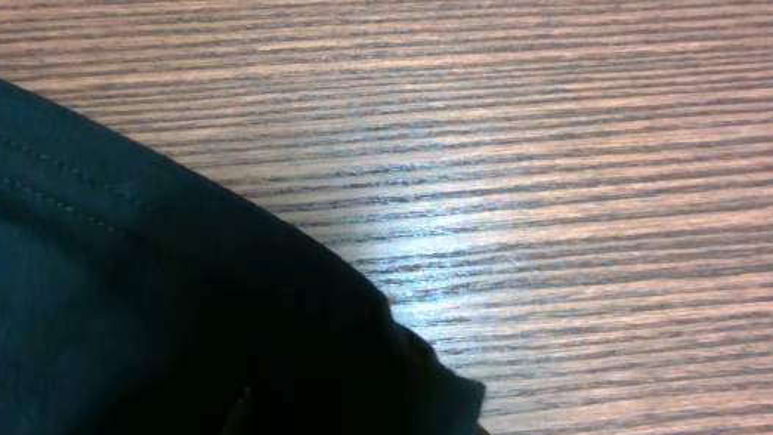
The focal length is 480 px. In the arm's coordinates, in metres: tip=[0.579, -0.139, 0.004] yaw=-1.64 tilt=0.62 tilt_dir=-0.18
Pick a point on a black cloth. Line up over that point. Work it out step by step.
Black cloth: at (99, 301)
Going straight down, the gripper lands at: (337, 410)
Gap right in the picture ≈ -0.050 m
Gap up in the picture ≈ 0.022 m
Picture right, in the arm's axes = (cos(yaw), sin(yaw)) = (cos(-1.64), sin(-1.64)) = (-0.069, -0.998)
Picture up, in the arm's axes = (-sin(yaw), cos(yaw)) = (0.998, -0.069)
Move = gap right × picture right + gap up × picture up = -0.050 × (-0.069, -0.998) + 0.022 × (0.998, -0.069) = (0.025, 0.048) m
New position = tip + move = (0.579, -0.139) + (0.025, 0.048) = (0.604, -0.091) m
Length of the move = √(0.025² + 0.048²) = 0.054 m
Already lined up (within 0.02 m)? 0.054 ≥ 0.02, so no
